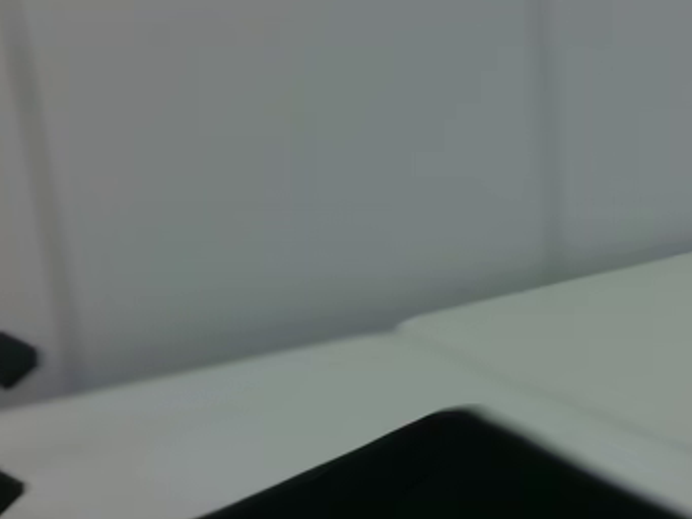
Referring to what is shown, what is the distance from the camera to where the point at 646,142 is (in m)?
1.029

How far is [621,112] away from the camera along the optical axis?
3.317 feet

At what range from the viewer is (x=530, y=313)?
0.922 m

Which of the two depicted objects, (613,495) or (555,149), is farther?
(555,149)

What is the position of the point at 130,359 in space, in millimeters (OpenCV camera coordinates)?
(-150, 70, 867)

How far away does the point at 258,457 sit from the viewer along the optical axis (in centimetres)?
67.7

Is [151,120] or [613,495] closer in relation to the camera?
[613,495]

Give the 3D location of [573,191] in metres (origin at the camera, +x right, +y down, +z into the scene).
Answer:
(0.187, -0.056, 1.006)

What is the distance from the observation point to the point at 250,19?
86.0 cm

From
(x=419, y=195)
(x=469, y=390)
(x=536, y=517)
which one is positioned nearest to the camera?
(x=536, y=517)

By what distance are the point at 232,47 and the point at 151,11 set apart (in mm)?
61

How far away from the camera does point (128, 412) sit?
78.2 centimetres

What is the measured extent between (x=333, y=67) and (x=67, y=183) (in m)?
0.207

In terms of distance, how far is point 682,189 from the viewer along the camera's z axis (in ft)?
3.461

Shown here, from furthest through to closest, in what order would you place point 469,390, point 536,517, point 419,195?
point 419,195
point 469,390
point 536,517

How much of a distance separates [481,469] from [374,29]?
39.8cm

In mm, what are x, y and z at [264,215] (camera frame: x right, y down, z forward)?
(-59, -32, 891)

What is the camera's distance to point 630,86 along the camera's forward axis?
1010mm

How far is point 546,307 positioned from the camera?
93.8cm

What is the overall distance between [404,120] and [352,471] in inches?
14.54

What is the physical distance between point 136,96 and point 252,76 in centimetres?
8.3

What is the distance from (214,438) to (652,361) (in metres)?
0.280

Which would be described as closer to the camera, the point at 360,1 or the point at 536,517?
the point at 536,517
